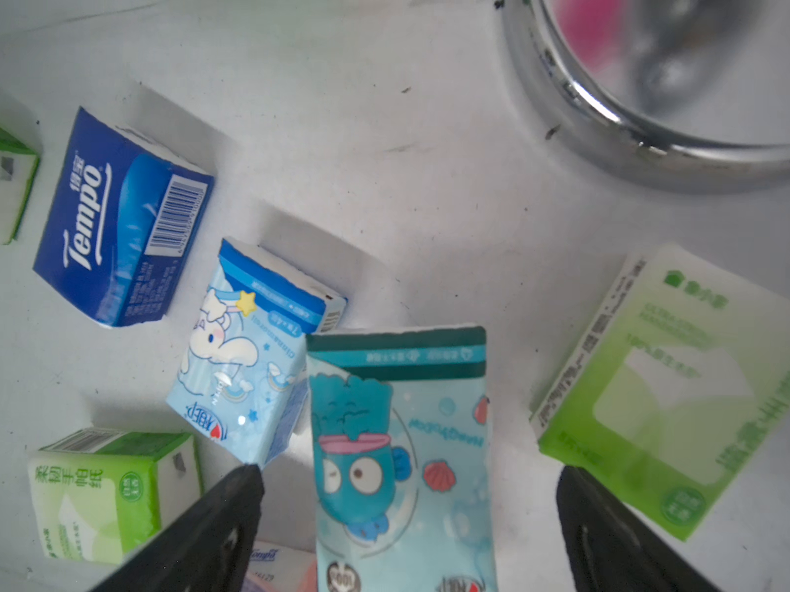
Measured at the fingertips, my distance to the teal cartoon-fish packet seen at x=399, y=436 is 16 millimeters.
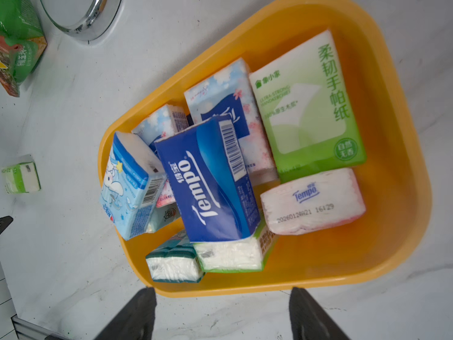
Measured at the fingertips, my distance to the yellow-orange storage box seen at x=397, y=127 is 122 millimeters.
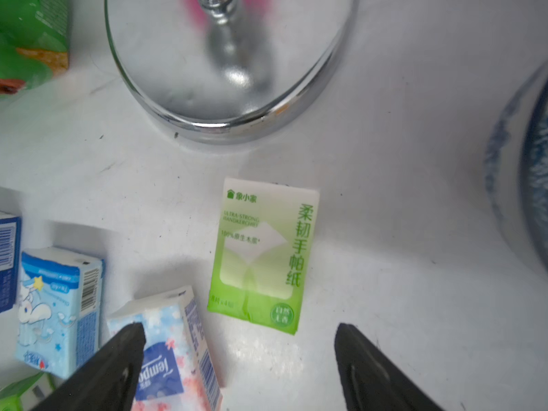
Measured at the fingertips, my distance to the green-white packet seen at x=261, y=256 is 39 millimeters.
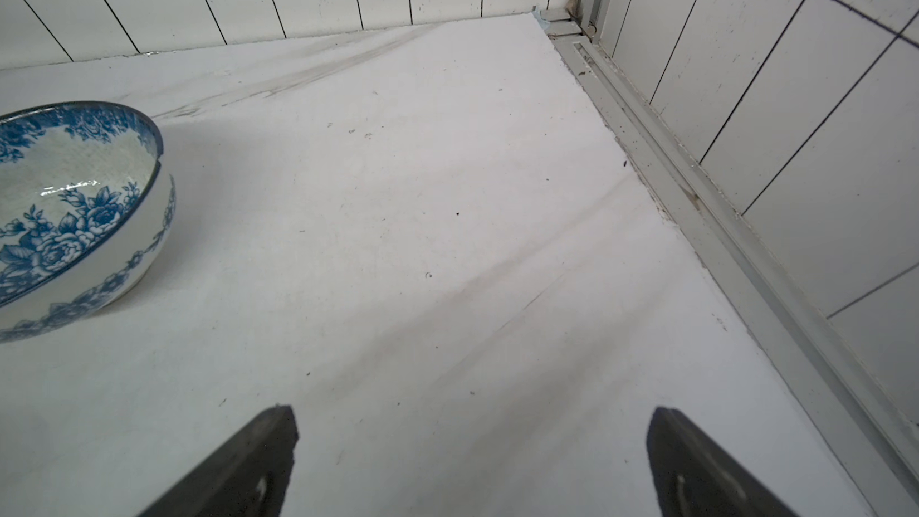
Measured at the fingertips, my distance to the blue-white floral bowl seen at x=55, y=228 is 252 millimeters.
